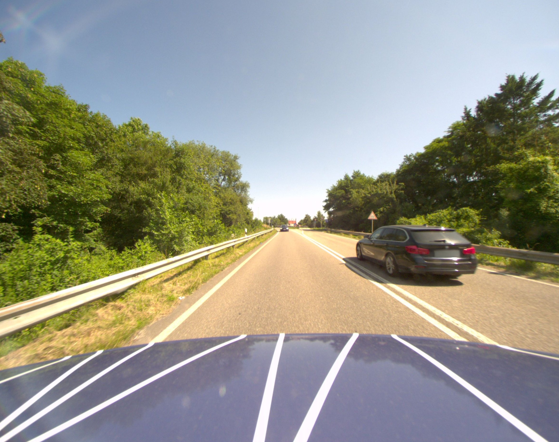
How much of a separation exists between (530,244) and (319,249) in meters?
12.3

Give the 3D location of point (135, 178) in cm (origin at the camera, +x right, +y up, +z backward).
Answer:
(-1200, 350, -1846)

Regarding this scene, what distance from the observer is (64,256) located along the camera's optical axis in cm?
601

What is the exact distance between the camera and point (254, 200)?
132ft

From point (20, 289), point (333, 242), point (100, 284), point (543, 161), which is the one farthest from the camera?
point (333, 242)

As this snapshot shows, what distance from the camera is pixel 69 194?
1123 centimetres

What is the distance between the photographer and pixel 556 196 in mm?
12197

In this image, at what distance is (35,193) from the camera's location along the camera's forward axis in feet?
30.0

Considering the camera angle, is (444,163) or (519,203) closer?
(519,203)

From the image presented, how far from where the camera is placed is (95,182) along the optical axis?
13.0 meters

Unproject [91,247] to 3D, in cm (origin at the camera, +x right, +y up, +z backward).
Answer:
(-1134, -159, -1332)

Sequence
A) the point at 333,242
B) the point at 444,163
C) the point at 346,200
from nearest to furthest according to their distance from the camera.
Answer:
the point at 333,242 < the point at 444,163 < the point at 346,200

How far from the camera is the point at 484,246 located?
4.10 metres

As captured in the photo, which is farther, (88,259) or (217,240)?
(217,240)

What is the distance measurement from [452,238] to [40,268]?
9553 millimetres

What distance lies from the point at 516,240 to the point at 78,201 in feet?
82.6

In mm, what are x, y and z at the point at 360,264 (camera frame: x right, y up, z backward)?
(3195, -1729, -8495)

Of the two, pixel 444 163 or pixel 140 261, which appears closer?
pixel 140 261

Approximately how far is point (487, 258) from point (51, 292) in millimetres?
9942

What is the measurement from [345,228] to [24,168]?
136 feet

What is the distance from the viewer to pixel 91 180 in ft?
42.3

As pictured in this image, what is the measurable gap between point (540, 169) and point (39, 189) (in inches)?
992

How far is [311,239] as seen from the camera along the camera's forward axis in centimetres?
2221
